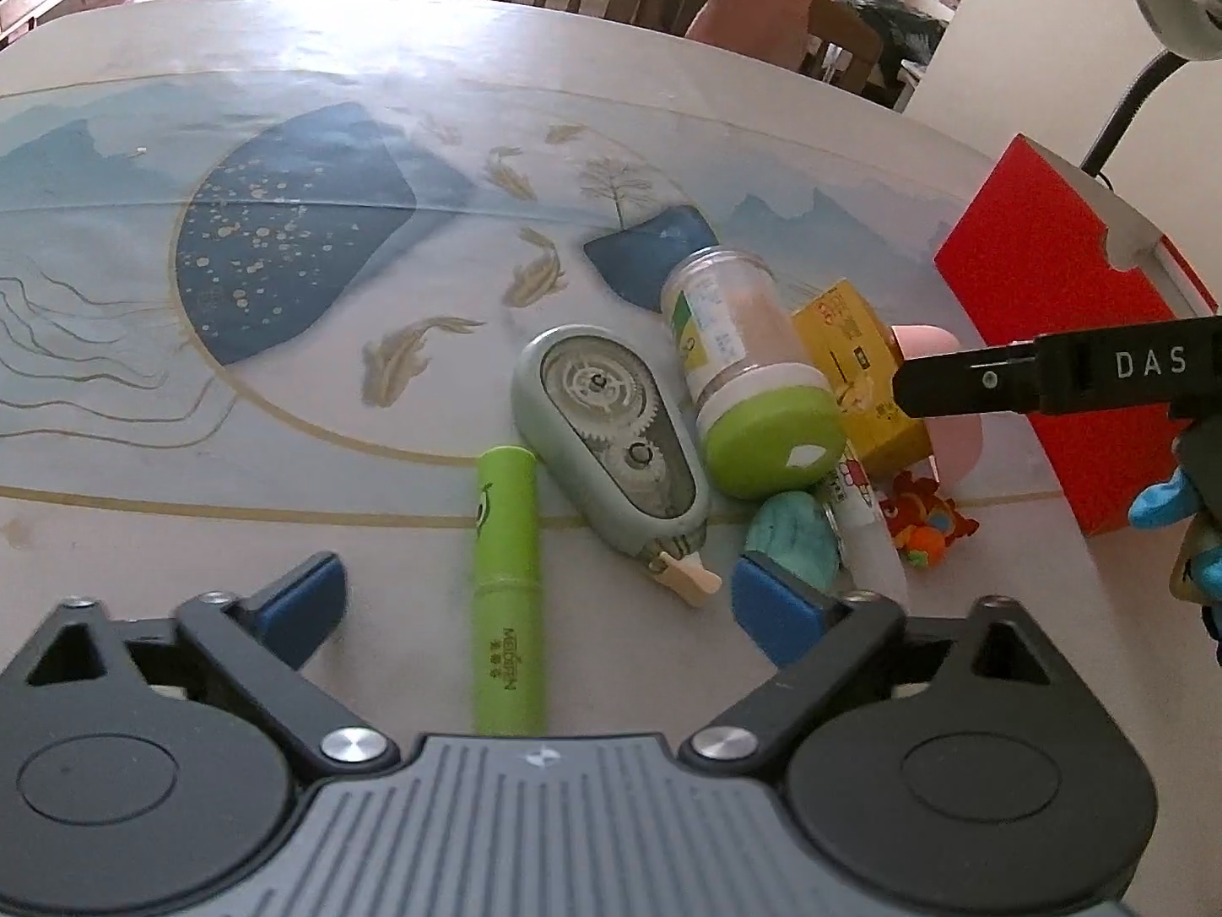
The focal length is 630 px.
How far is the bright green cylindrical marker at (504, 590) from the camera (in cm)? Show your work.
Real size ≈ 1.7 cm
Opposite edges: (473, 591), (541, 590)
Apparent size = √((541 - 473)² + (591 - 590)²) = 68 px
Distance from the camera = focal length · real size / apparent size = 630 · 1.7 / 68 = 15.8 cm
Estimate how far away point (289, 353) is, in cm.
19.8
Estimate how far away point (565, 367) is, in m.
0.198
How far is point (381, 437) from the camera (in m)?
0.187
